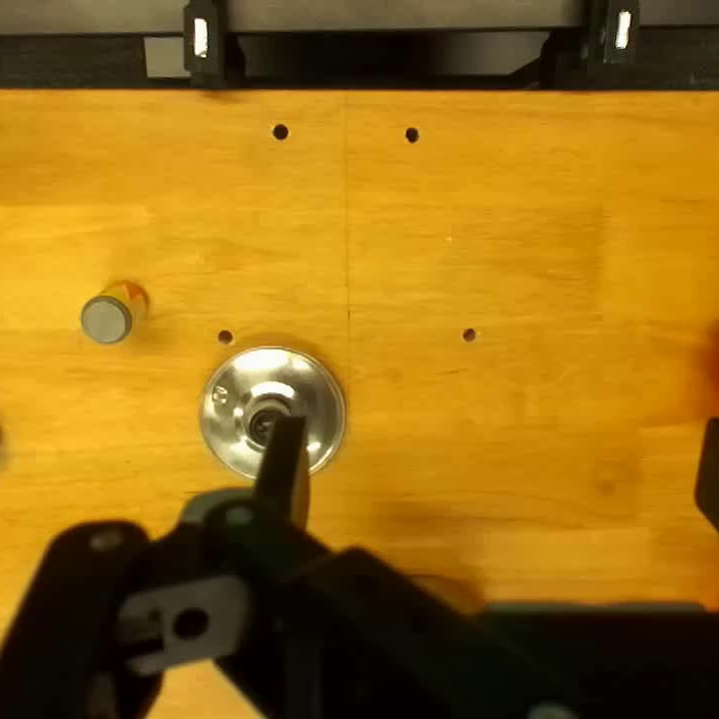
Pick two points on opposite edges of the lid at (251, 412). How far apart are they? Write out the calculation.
Actual size ≈ 9.5 cm
Edge pixels: (200, 418), (345, 403)
Apparent size = √((345 - 200)² + (418 - 403)²) = 146 px
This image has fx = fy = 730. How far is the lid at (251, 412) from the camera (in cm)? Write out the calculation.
Depth = focal length · actual size / apparent size = 730 · 9.5 / 146 = 47.5 cm
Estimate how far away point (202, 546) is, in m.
0.11
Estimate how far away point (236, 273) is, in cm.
46.3
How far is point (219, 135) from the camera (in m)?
0.44
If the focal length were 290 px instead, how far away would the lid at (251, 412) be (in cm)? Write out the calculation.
Depth = focal length · actual size / apparent size = 290 · 9.5 / 146 = 18.9 cm
